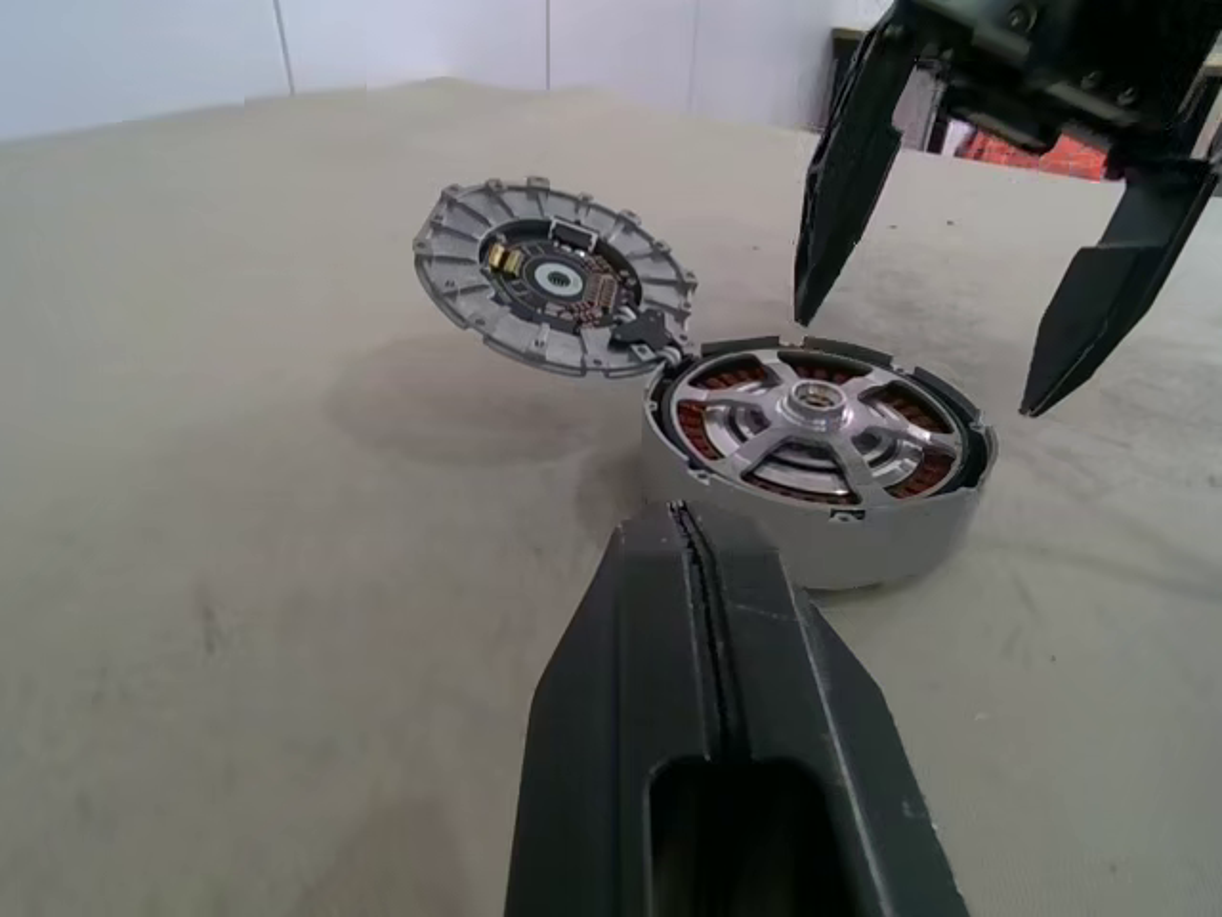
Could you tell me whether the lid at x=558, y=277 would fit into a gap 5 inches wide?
yes

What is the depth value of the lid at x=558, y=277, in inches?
9.0 inches

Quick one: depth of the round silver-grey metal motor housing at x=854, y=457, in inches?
7.3 inches

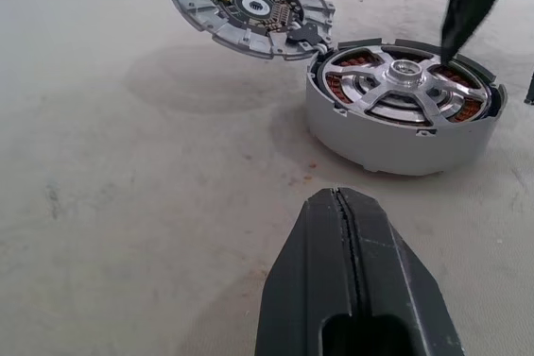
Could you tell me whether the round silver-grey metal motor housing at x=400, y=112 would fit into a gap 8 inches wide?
yes

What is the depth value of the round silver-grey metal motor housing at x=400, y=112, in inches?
6.4 inches

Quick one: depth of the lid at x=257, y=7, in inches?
7.8 inches

